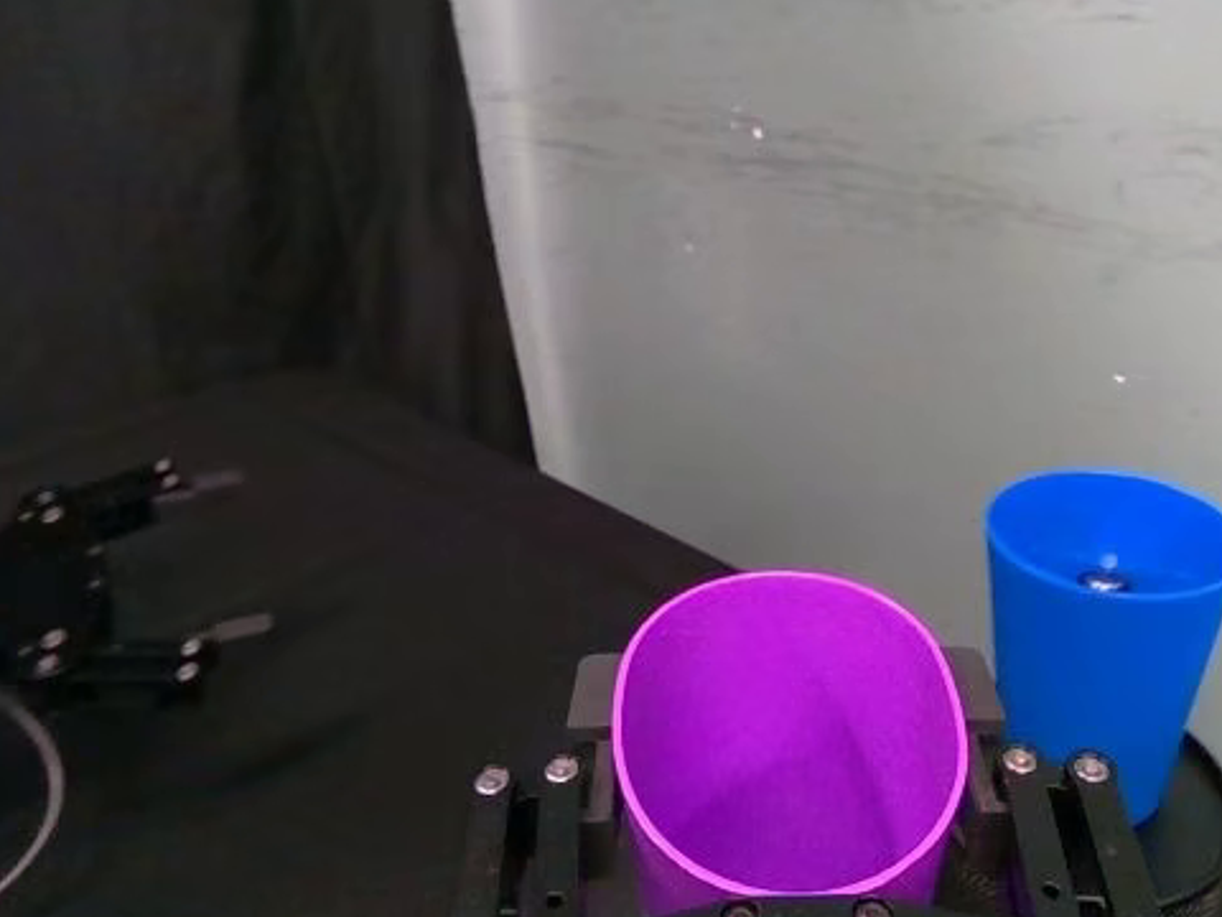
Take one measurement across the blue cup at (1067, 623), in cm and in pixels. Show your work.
Actual span ≈ 5.2 cm
Edges: (991, 596), (1204, 673)
Span in the image = sqrt((1204 - 991)^2 + (673 - 596)^2) = 226 px
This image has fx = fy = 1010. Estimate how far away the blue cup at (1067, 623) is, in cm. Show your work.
Distance from the camera = focal length * actual span / span in the image = 1010 * 5.2 / 226 = 23.2 cm
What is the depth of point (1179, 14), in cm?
58.9
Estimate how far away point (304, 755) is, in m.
0.433
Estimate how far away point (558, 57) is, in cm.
97.0
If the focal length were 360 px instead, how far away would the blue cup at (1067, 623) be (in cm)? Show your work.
Distance from the camera = focal length * actual span / span in the image = 360 * 5.2 / 226 = 8.3 cm
